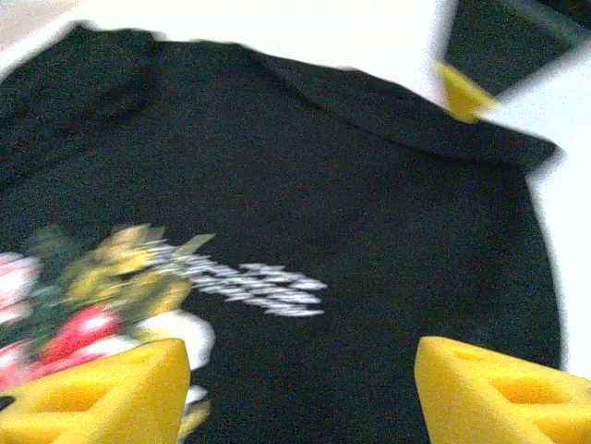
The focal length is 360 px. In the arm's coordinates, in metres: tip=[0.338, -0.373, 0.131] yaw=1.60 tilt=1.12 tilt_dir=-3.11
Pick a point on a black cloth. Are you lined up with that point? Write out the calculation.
Black cloth: at (325, 173)
Spot straight below the gripper: (306, 422)
Error right in the picture ≈ 0.017 m
Error up in the picture ≈ 0.154 m
Picture right, in the arm's axes = (cos(yaw), sin(yaw)) = (cos(1.60), sin(1.60)) = (-0.029, 1.000)
Picture up, in the arm's axes = (-sin(yaw), cos(yaw)) = (-1.000, -0.029)
Move = error right × picture right + error up × picture up = 0.017 × (-0.029, 1.000) + 0.154 × (-1.000, -0.029) = (-0.154, 0.013) m
Goal = tip + move = (0.338, -0.373) + (-0.154, 0.013) = (0.184, -0.360) m
Distance to move = √((-0.154)² + 0.013²) = 0.155 m
Lined up (within 0.02 m)? 0.155 ≥ 0.02, so no
